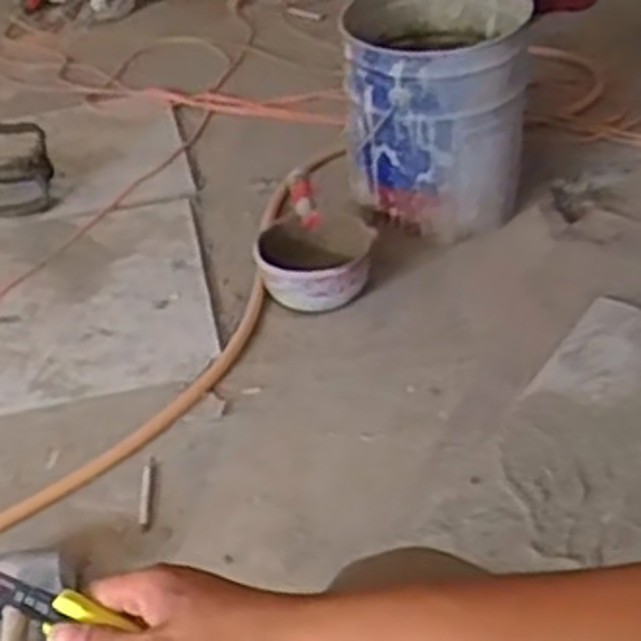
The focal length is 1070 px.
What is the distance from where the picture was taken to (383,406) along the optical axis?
143.8 cm

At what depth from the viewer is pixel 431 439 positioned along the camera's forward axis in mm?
1394

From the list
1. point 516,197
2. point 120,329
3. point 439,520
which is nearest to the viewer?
point 439,520

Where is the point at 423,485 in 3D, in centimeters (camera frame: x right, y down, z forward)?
(12.5, 20.2, 131.9)

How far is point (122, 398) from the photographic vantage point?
1.480m

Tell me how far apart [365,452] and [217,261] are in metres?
0.497

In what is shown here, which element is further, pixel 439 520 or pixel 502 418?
pixel 502 418

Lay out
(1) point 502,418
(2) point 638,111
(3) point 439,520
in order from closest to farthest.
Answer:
(3) point 439,520 → (1) point 502,418 → (2) point 638,111

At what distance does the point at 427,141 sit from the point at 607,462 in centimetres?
55.1

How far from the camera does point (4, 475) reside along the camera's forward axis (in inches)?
54.80

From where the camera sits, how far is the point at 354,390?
1.458 meters

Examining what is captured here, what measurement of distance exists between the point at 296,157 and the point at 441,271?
0.444 meters

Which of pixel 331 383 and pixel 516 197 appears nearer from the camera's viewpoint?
pixel 331 383

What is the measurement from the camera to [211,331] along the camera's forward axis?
1567 millimetres

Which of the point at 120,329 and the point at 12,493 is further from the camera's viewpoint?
the point at 120,329

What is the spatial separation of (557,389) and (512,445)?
0.433ft

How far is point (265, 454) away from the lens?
4.469 ft

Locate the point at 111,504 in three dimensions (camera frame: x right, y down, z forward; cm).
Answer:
(-26.6, 23.4, 134.0)

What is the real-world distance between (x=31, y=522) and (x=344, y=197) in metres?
0.856

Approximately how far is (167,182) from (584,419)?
2.839 ft

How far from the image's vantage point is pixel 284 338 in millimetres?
1561

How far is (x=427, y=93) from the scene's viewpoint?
1546mm

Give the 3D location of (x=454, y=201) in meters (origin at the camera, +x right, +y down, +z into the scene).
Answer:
(0.207, -0.184, 1.700)
